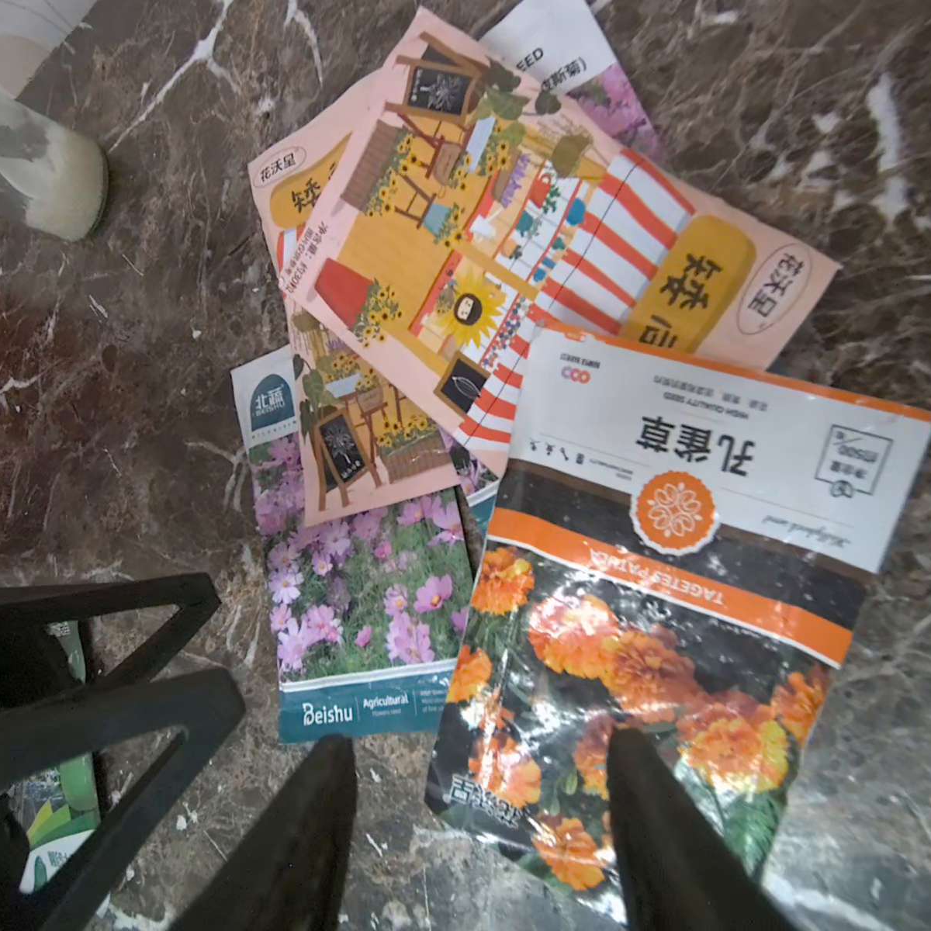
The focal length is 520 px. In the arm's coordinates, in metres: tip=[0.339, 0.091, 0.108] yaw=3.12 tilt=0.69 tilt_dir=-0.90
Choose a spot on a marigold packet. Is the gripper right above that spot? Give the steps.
Marigold packet: pixel (666, 644)
Where the gripper would land: (606, 640)
Error right in the picture ≈ 0.018 m
Error up in the picture ≈ 0.000 m
Picture right, in the arm's axes = (cos(yaw), sin(yaw)) = (cos(3.12), sin(3.12)) = (-1.000, 0.022)
Picture up, in the arm's axes = (-sin(yaw), cos(yaw)) = (-0.022, -1.000)
Move = error right * picture right + error up * picture up = 0.018 * (-1.000, 0.022) + 0.000 * (-0.022, -1.000) = (-0.018, 0.000) m
Target = tip + move = (0.339, 0.091) + (-0.018, 0.000) = (0.321, 0.091) m
Length of the move = sqrt((-0.018)^2 + 0.000^2) = 0.018 m
Lined up (within 0.02 m)? 0.018 < 0.02, so yes
